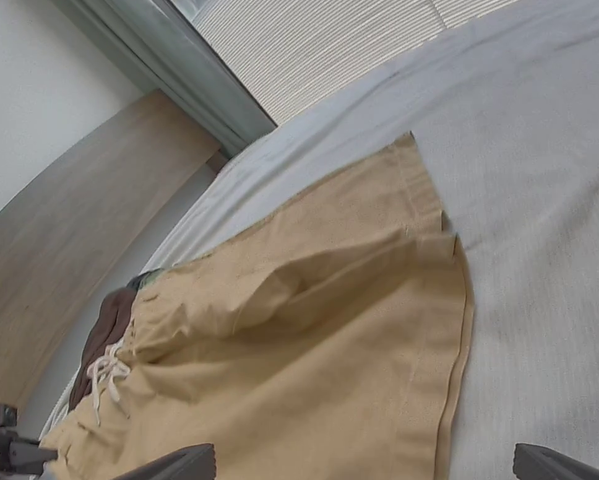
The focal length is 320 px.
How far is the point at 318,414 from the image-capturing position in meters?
0.15

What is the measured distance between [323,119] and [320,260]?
0.65 m

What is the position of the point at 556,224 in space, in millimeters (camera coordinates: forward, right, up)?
(131, 130, 12)

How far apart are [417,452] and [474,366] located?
4.5cm

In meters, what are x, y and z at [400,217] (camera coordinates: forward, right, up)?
(0.234, 0.075, 0.018)

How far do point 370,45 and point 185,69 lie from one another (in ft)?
2.33

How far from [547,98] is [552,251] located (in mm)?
187

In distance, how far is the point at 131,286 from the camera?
612mm

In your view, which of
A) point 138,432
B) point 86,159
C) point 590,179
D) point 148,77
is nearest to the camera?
point 590,179

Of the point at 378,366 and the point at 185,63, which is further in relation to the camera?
the point at 185,63

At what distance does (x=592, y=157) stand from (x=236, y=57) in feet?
4.60

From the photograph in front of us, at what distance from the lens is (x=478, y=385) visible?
0.11 metres

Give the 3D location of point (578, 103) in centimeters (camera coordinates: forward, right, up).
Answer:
(18.5, 21.1, 11.9)

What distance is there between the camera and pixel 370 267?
17.4cm

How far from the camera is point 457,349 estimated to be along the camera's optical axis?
12.8 centimetres

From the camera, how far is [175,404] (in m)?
0.28

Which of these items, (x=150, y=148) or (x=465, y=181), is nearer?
(x=465, y=181)

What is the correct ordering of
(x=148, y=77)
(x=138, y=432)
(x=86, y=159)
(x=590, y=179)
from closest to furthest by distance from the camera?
(x=590, y=179), (x=138, y=432), (x=86, y=159), (x=148, y=77)

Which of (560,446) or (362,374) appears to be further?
(362,374)

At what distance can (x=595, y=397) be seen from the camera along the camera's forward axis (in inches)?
2.82

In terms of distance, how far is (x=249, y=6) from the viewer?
1112 mm

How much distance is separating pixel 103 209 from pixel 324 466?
117.8 centimetres

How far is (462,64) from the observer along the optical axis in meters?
0.43
